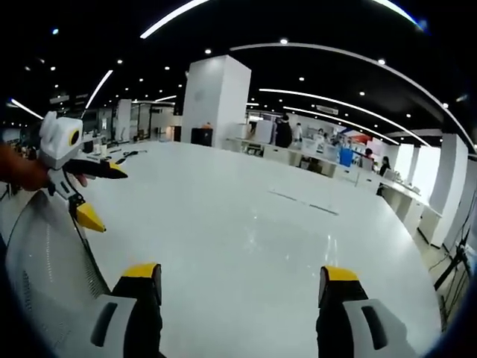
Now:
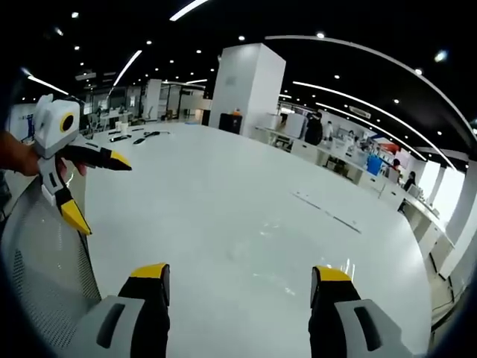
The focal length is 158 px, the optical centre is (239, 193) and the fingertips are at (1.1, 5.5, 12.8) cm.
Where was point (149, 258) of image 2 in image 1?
[143, 260]
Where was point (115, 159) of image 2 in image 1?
[114, 169]
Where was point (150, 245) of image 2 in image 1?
[146, 248]
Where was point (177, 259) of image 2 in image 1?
[171, 263]
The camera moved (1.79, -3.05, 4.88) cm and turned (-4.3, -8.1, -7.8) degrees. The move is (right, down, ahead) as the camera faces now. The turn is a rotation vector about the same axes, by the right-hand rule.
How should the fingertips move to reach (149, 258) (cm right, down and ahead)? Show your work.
Same point in image 1: (143, 260)
Lens distortion: too large to triangulate
Depth ≈ 22.5 cm
Right of the camera ≈ -15.5 cm
Down from the camera ≈ 11.3 cm
From the fingertips = (right, down, depth) - fingertips = (-15.5, 11.3, 22.5) - (1.1, 5.5, 12.8) = (-16.6, 5.8, 9.7) cm
Between the fingers? no
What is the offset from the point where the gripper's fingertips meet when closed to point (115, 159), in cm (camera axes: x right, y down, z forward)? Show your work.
Same point in image 1: (114, 169)
Lens distortion: large, but it has little effect on this depth
Corrected for the turn = (114, 169) rotated by (4.3, 8.1, 7.8) degrees = (150, 145)
Parallax in x = 150 - 115 = 35 px
Pixels from centre = 150 - 239 = -89 px
Depth = (focal length · move right - pixels from centre · move ahead) / parallax = (158 · 1.79 - (-89) · 4.88) / 35 = (282.82 - (-434.32)) / 35 = 717.14 / 35 = 20.5 cm
Right of the camera ≈ -21.2 cm
Down from the camera ≈ -5.7 cm
From the fingertips = (right, down, depth) - fingertips = (-21.2, -5.7, 20.5) - (1.1, 5.5, 12.8) = (-22.3, -11.2, 7.7) cm
Between the fingers? no
